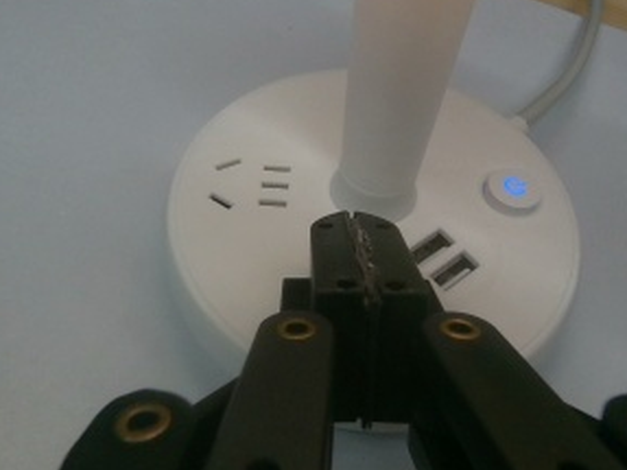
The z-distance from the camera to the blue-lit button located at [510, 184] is 5in.
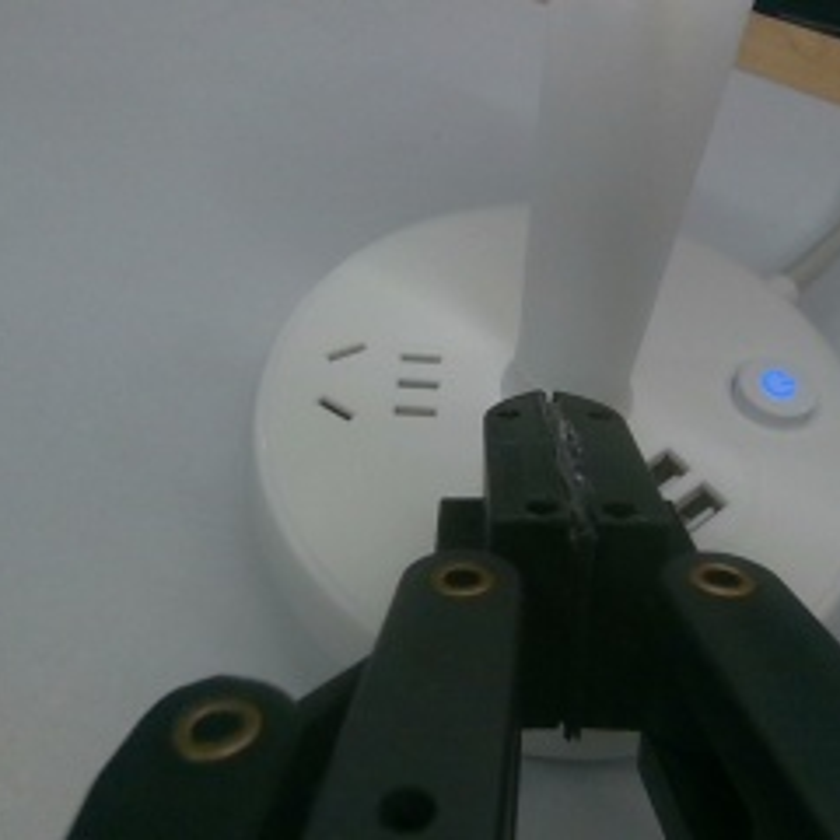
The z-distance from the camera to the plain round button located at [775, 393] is 6in.
